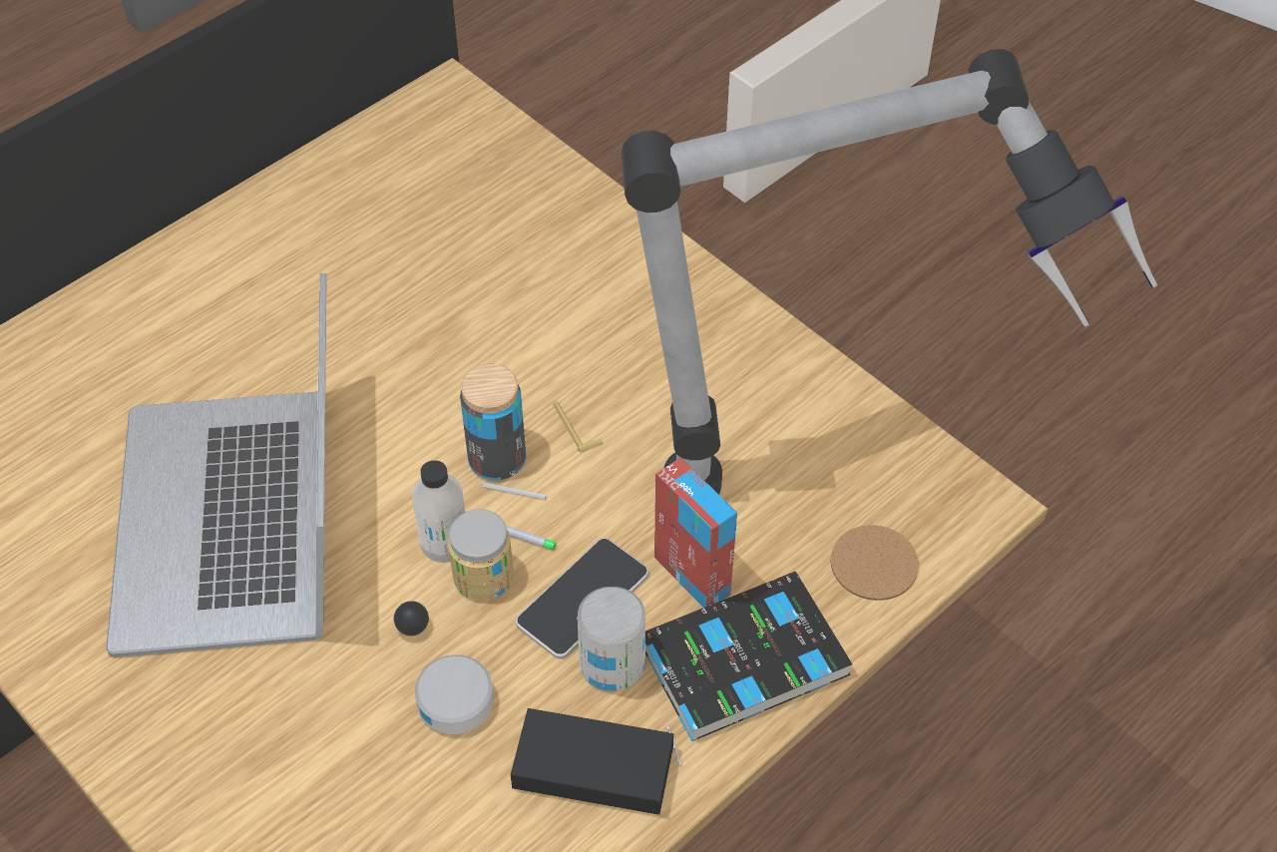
depth of the bottle @ x=436, y=509 (m): 1.97
the spot at x=1009, y=689 depth from viewpoint (m): 2.92
sensor-to-spot at x=5, y=74 distance (m): 3.84
range to the phone @ x=569, y=590 (m): 2.02
the spot at x=649, y=66-the box @ x=694, y=533 closer to camera: box @ x=694, y=533
lens-to-spot at x=984, y=196 distance (m): 3.62
the box @ x=694, y=533–the spot at x=1212, y=824 distance (m): 1.31
straight-line distance the spot at x=417, y=537 to the bottle @ x=436, y=509 (m): 0.12
